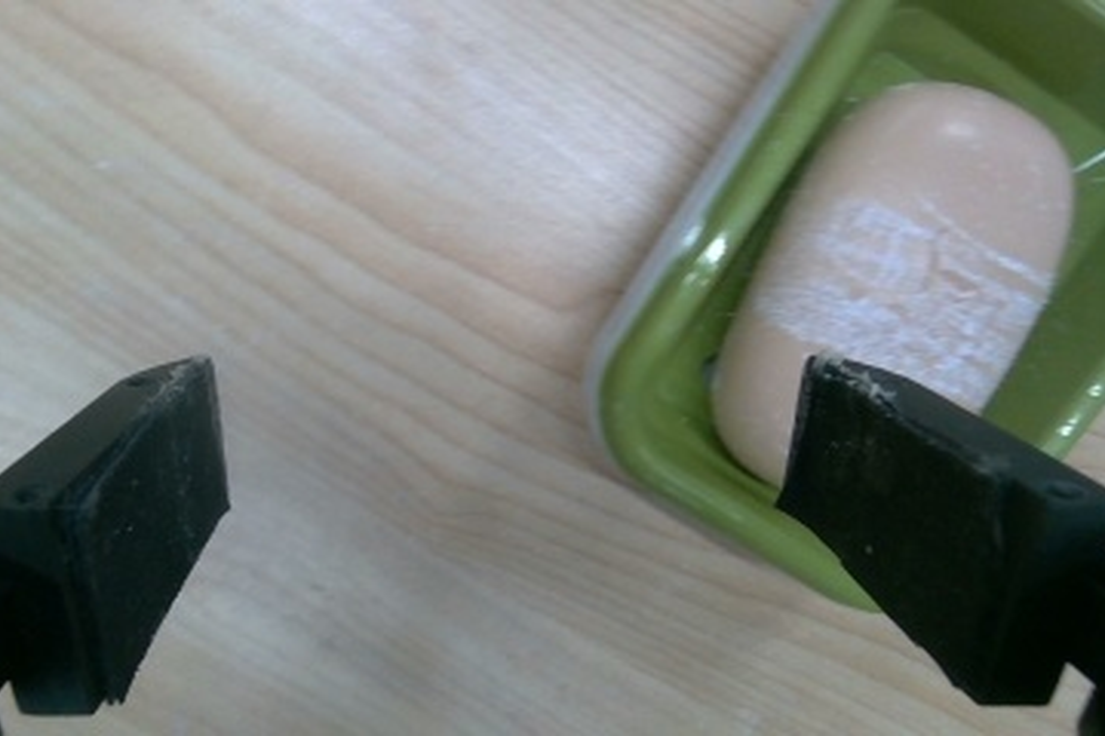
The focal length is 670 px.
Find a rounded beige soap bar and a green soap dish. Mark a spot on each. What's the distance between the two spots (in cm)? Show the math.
Rounded beige soap bar: at (900, 283), depth ≈ 13.6 cm
Green soap dish: at (1069, 372), depth ≈ 14.6 cm
Offset in the image plane ≈ 4.8 cm
Depth offset = 14.6 - 13.6 = 1.0 cm
Total distance = sqrt(offset in the image plane^2 + depth offset^2) = sqrt(4.8^2 + 1.0^2) = 4.9 cm
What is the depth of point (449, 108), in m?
0.164
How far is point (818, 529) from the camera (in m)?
0.092
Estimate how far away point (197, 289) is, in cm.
17.0
